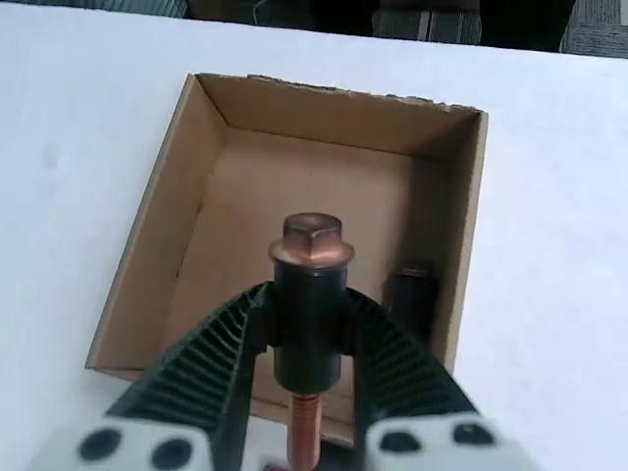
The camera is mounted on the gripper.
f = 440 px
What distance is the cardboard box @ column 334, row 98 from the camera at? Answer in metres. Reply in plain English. Looking through the camera, the cardboard box @ column 334, row 98 is about 0.223m away.
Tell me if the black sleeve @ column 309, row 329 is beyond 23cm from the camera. no
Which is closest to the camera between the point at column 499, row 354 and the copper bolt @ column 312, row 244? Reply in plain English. Depth-wise, of the point at column 499, row 354 and the copper bolt @ column 312, row 244, the nearer is the copper bolt @ column 312, row 244.
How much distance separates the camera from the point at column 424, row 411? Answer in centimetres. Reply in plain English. The estimated depth of the point at column 424, row 411 from the camera is 8.4cm.
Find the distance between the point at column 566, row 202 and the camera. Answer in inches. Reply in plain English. In this image, the depth of the point at column 566, row 202 is roughly 9.4in.
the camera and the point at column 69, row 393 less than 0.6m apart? yes
